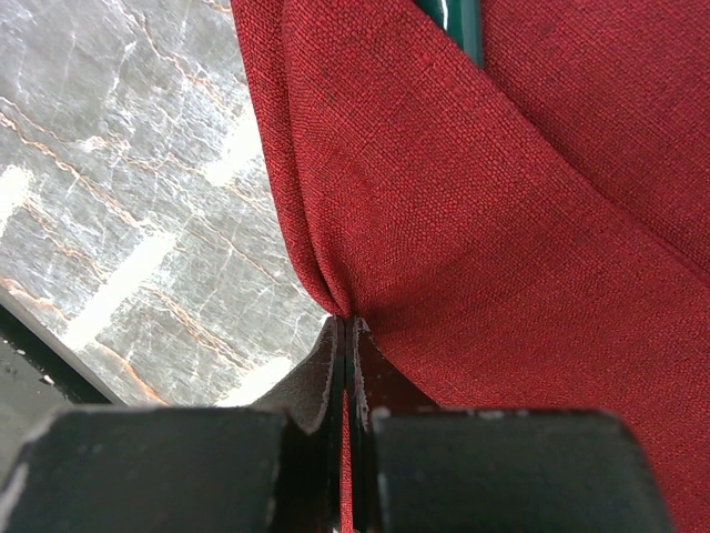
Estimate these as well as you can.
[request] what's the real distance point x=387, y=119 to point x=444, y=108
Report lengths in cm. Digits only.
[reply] 1.6
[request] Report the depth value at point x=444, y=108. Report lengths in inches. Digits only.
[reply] 4.6
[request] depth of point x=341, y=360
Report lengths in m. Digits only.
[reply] 0.109
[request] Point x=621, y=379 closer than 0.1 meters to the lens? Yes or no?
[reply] No.
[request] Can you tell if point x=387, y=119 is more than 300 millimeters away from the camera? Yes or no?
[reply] No.
